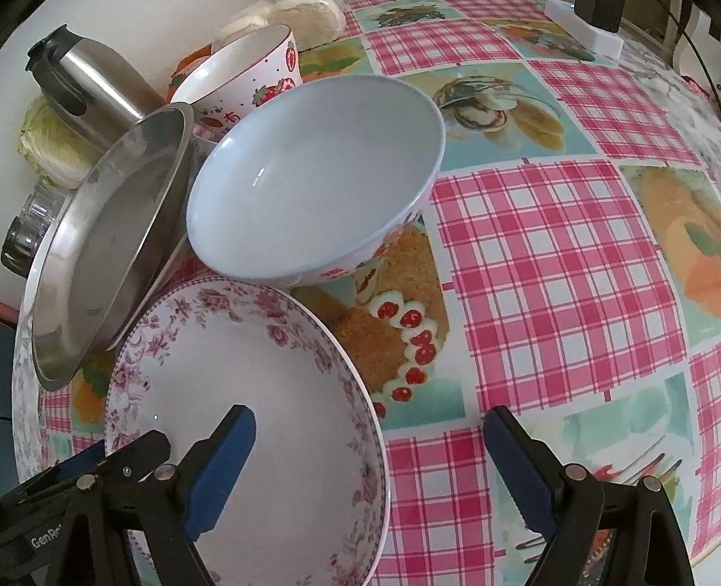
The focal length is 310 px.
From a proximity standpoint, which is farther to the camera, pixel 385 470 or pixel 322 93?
pixel 322 93

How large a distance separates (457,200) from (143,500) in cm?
17.4

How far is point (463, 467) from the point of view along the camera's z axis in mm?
105

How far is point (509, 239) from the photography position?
132 mm

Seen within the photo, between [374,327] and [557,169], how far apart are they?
5.33 inches

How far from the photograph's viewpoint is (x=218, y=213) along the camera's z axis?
13.2 cm

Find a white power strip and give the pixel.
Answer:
[584, 30]

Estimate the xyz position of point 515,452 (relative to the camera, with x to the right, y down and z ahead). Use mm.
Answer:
(47, 47, 76)

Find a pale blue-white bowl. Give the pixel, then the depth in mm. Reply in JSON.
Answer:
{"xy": [318, 176], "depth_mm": 144}

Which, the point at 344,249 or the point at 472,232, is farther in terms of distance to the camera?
the point at 472,232

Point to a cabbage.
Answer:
[53,146]

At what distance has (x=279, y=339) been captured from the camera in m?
0.14

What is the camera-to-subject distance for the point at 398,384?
12.4 cm

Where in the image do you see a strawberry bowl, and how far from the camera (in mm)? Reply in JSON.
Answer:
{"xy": [248, 75], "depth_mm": 159}

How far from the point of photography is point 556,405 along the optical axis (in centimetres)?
10.3

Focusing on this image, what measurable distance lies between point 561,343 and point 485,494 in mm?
71

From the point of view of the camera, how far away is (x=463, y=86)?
6.97 inches

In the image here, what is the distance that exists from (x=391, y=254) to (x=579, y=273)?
0.302ft

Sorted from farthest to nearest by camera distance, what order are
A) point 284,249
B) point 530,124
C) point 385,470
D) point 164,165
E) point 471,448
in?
1. point 164,165
2. point 530,124
3. point 284,249
4. point 471,448
5. point 385,470

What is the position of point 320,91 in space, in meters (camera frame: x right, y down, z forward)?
(-0.021, -0.104, 0.133)

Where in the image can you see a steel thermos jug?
(93,95)

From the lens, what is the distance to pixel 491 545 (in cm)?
8.7
